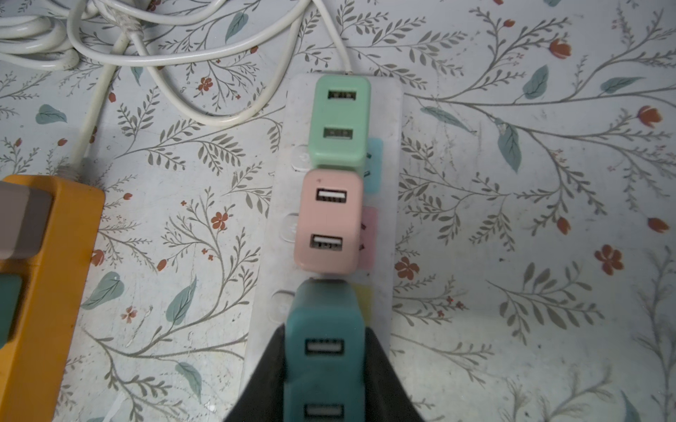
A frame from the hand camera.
How far apart, point to point, are the spot at (194, 333) and the spot at (349, 41)? (Unit: cm)
=> 24.3 cm
What's the depth of the spot at (194, 333) in this frame? (Unit: cm)
=> 16.3 cm
Work out how far the spot at (82, 80) is from the camera's viewpoint. (Unit: cm)
=> 21.5 cm
From where this photo was taken, how far away is the spot at (290, 170)? (Unit: cm)
=> 15.0 cm
